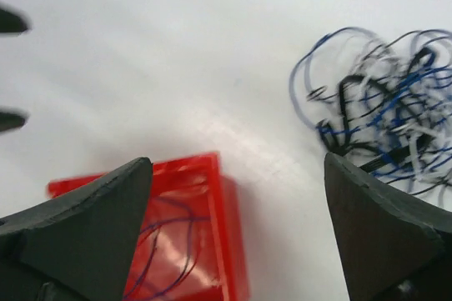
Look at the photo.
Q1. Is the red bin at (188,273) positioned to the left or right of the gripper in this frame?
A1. left

